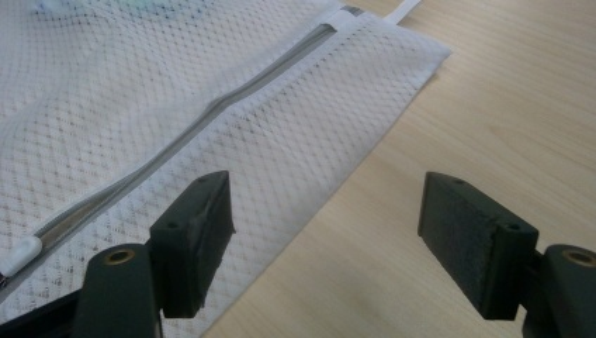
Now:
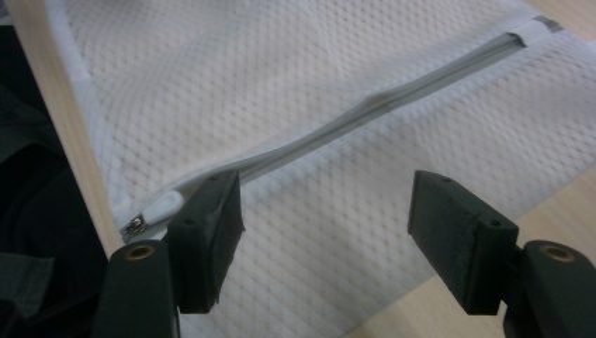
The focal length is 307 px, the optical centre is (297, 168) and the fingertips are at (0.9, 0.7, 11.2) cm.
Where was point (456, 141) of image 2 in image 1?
[291, 119]
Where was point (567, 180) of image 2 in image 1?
[390, 125]
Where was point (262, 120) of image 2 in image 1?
[119, 151]
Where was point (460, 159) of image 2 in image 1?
[298, 133]
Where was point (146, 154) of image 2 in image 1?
[3, 213]
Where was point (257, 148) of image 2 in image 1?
[119, 176]
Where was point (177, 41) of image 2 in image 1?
[24, 102]
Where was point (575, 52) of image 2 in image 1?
[374, 27]
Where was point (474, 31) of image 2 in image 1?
[297, 29]
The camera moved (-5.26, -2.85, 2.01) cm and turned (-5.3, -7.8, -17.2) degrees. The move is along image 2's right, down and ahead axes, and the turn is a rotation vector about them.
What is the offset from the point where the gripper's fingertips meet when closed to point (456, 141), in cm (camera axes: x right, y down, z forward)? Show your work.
Match in image 1: (291, 119)
Lens distortion: small
Without the rotation = (291, 119) rotated by (5.3, 7.8, 17.2) degrees = (352, 96)
Parallax in x = 352 − 456 = -104 px
Pixels from centre = 352 − 297 = 55 px
Depth = (focal length × move right − pixels from centre × move ahead) ÷ parallax = (307 × (-5.26) − 55 × 2.01) ÷ (-104) = (-1614.82 − 110.55) ÷ (-104) = -1725.37 ÷ (-104) = 16.6 cm
Right of the camera = (x − centre x) × depth ÷ focal length = (456 − 297) × 16.6 ÷ 307 = 8.6 cm
Down from the camera = (y − centre y) × depth ÷ focal length = (141 − 168) × 16.6 ÷ 307 = -1.5 cm
Offset = (right, down, depth) − fingertips = (8.6, -1.5, 16.6) − (0.9, 0.7, 11.2) = (7.7, -2.2, 5.4) cm
Between the fingers? no
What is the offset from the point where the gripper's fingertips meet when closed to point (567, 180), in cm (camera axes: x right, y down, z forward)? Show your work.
Match in image 1: (390, 125)
Lens distortion: small
Without the rotation = (390, 125) rotated by (5.3, 7.8, 17.2) degrees = (453, 131)
Parallax in x = 453 − 567 = -114 px
Pixels from centre = 453 − 297 = 156 px
Depth = (focal length × move right − pixels from centre × move ahead) ÷ parallax = (307 × (-5.26) − 156 × 2.01) ÷ (-114) = (-1614.82 − 313.56) ÷ (-114) = -1928.38 ÷ (-114) = 16.9 cm
Right of the camera = (x − centre x) × depth ÷ focal length = (567 − 297) × 16.9 ÷ 307 = 14.9 cm
Down from the camera = (y − centre y) × depth ÷ focal length = (180 − 168) × 16.9 ÷ 307 = 0.7 cm
Offset = (right, down, depth) − fingertips = (14.9, 0.7, 16.9) − (0.9, 0.7, 11.2) = (14.0, 0.0, 5.7) cm
Between the fingers? no
